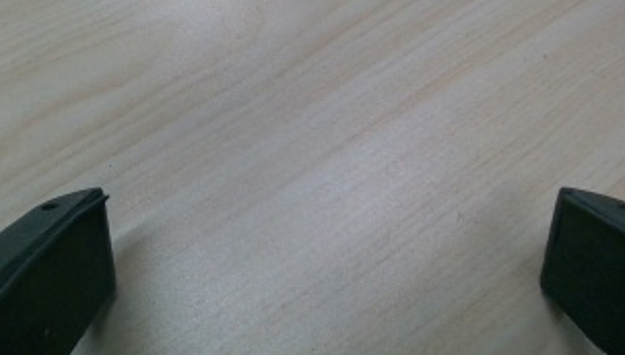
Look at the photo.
(1) How far away from the viewer does the point at x=316, y=73 sit? Round it.
Solution: 13 centimetres
(2) Report the depth value at the point at x=60, y=40. Round it.
Solution: 13 centimetres
(3) How far does the camera sit from the point at x=9, y=166? Round it.
Solution: 11 centimetres
(4) Distance from camera to the point at x=258, y=195: does it exceed 19 centimetres? Write 1 for yes and 0 for no.
Solution: 0
(5) How far is the point at x=104, y=333 from where the picture was taken? Round it.
Solution: 10 centimetres
(6) Depth to the point at x=312, y=176, please. Round it.
Solution: 12 centimetres
(7) What's the z-distance of the point at x=380, y=207 from the camera? Round it.
Solution: 11 centimetres
(8) If I drew a straight line from the point at x=316, y=73 to the point at x=380, y=207, how long would it be? Round it.
Solution: 4 centimetres
